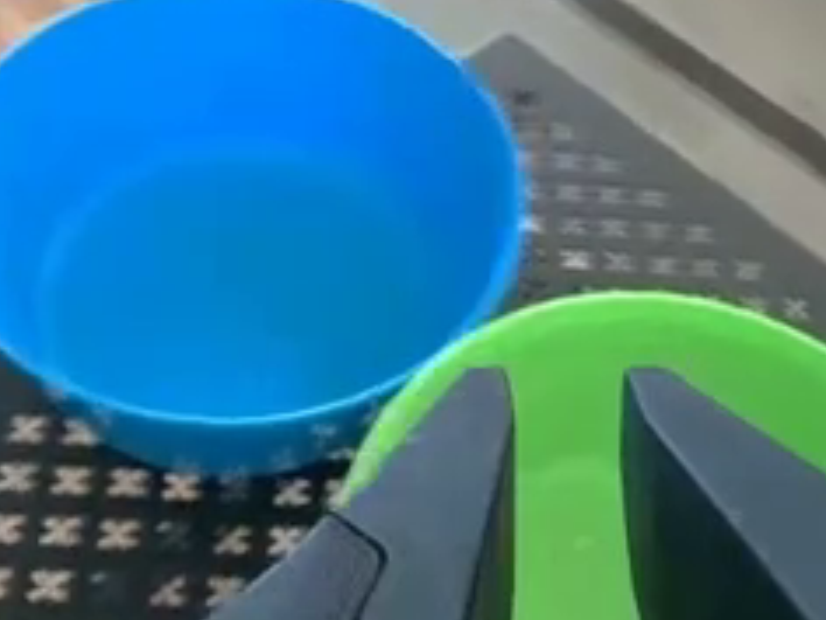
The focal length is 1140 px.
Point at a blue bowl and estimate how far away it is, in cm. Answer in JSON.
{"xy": [229, 173], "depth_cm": 28.6}
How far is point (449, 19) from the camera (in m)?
1.88
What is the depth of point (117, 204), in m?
0.27
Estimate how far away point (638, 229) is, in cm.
30.3
